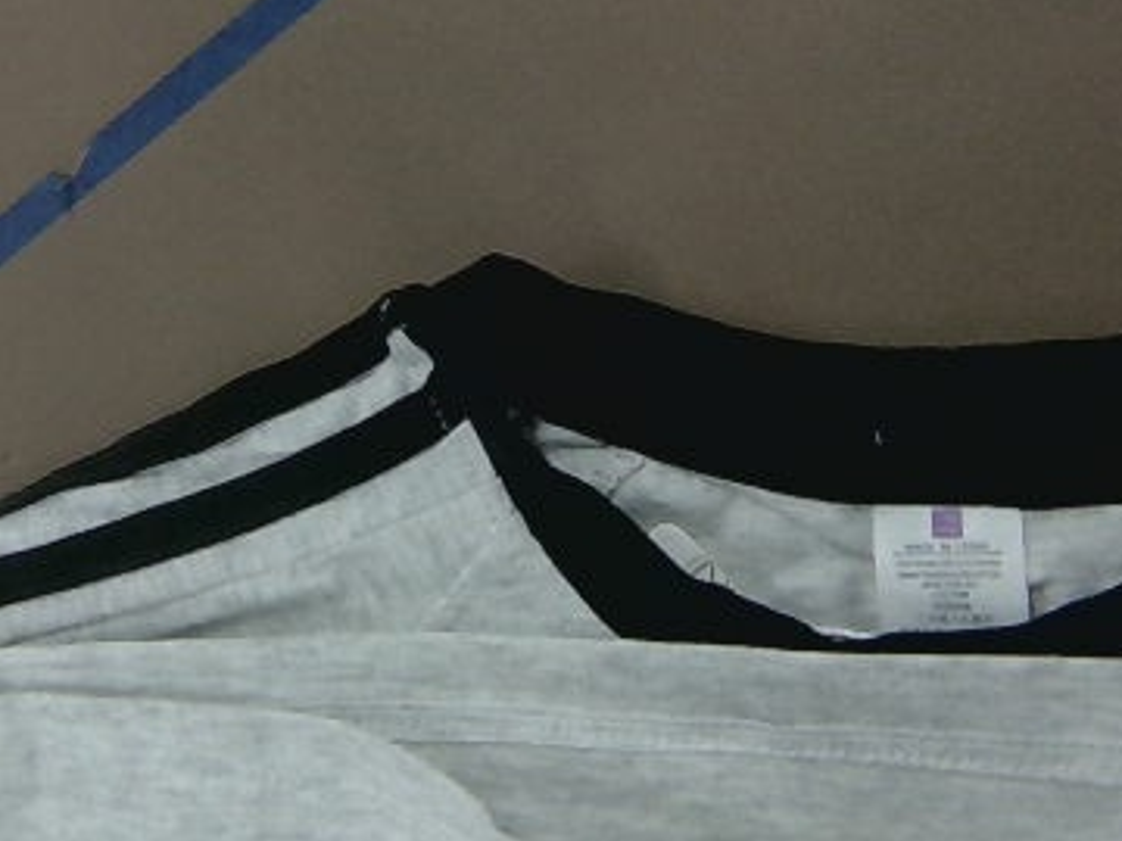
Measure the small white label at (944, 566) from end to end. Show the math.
Physical span ≈ 2.5 cm
Edge pixels: (877, 566), (1023, 566)
Apparent span = 1023 - 877 = 146 px
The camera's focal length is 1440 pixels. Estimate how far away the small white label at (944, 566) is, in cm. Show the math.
Depth = focal length × physical span / apparent span = 1440 × 2.5 / 146 = 24.7 cm
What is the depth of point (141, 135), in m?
0.319
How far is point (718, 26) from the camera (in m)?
0.281
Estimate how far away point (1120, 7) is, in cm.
25.8
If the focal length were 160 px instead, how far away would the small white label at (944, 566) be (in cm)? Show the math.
Depth = focal length × physical span / apparent span = 160 × 2.5 / 146 = 2.7 cm
